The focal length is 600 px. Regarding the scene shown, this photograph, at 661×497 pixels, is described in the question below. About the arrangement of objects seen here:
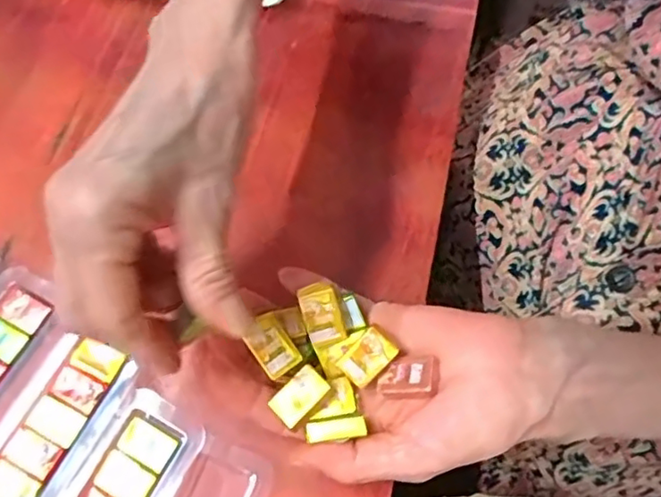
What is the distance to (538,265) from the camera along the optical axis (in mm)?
364

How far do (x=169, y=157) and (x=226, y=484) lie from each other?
0.158 m

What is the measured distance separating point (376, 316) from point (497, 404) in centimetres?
6.7

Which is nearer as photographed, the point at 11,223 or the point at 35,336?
the point at 35,336

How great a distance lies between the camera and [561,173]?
13.98 inches

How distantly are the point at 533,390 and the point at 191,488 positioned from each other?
0.523 ft

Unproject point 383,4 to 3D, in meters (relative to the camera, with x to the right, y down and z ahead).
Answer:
(0.036, -0.165, 0.404)

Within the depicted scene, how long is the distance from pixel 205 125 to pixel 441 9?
0.253 m

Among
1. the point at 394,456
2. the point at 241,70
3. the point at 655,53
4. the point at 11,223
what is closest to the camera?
the point at 241,70

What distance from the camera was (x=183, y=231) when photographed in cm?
21.6

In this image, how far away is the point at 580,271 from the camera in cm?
34.1

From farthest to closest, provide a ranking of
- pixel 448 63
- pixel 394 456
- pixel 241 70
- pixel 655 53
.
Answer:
pixel 448 63, pixel 655 53, pixel 394 456, pixel 241 70

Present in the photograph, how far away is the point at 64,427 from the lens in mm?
287

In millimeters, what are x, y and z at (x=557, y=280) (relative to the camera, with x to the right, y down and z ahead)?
(137, 19, 360)

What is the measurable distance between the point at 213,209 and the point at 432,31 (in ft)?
0.793

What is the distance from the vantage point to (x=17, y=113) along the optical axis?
37.7 cm

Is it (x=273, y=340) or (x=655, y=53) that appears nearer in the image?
(x=273, y=340)

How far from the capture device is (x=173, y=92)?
8.24 inches

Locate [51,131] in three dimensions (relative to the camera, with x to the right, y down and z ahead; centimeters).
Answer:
(-17.2, -7.2, 36.9)

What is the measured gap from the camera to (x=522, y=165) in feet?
1.225

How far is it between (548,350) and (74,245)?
0.637ft

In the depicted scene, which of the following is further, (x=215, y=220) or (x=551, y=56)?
(x=551, y=56)

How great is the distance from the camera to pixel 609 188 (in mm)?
335
